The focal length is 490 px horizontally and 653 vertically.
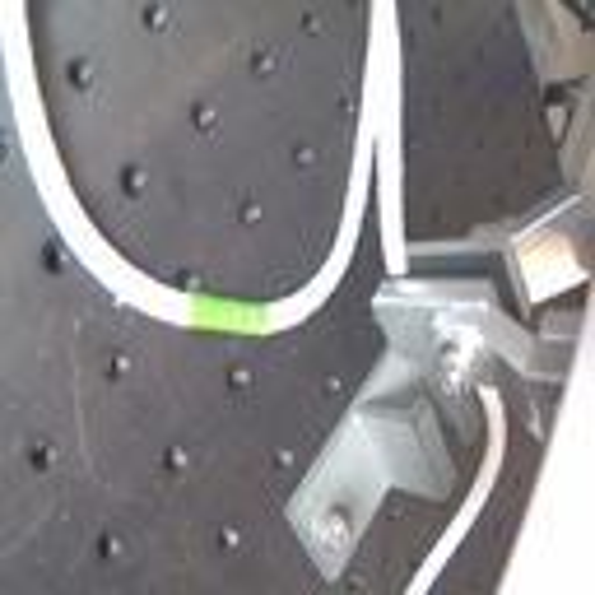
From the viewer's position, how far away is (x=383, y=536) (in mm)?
171

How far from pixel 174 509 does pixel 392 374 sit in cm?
8.3

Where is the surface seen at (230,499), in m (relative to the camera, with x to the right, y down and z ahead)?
(-0.018, 0.042, 0.134)

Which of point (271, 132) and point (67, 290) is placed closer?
point (67, 290)

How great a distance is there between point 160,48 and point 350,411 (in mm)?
103

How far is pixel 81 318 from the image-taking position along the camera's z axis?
111 millimetres

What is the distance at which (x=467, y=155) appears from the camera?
20.5 centimetres

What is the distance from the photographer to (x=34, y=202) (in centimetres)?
10.4

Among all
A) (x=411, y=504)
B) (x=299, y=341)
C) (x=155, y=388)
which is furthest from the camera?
(x=411, y=504)

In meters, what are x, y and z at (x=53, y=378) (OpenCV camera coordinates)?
(-0.057, 0.014, 0.107)

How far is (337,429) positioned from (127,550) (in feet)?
0.239

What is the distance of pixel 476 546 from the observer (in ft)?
0.677

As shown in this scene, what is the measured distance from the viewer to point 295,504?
0.147m

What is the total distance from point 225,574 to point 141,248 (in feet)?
0.236

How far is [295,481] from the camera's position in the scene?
0.149 m

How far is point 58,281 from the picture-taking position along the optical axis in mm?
108

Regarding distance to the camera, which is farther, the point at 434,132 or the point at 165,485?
the point at 434,132
